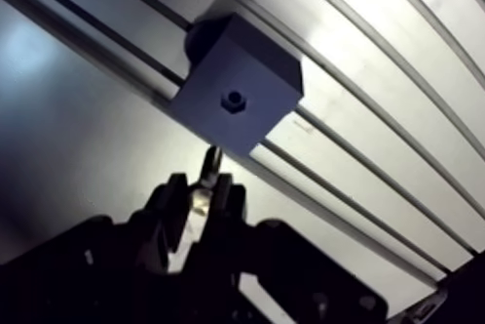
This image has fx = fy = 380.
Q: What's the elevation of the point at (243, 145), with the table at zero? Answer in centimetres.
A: around 6.5 centimeters
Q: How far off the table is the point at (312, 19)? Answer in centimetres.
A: around 0.0 centimeters
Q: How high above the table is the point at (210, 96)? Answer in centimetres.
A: around 6.5 centimeters
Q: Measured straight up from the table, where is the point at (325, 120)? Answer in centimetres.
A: around 0.0 centimeters
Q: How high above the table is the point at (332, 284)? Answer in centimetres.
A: around 24.9 centimeters
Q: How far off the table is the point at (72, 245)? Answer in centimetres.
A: around 23.9 centimeters
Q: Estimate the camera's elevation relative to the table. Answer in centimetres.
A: around 31.2 centimeters
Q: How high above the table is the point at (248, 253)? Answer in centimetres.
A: around 22.4 centimeters
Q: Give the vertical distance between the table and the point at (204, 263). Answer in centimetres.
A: around 24.5 centimeters
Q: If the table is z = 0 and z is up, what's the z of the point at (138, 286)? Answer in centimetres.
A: around 25.7 centimeters
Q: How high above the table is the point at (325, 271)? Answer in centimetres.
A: around 24.3 centimeters
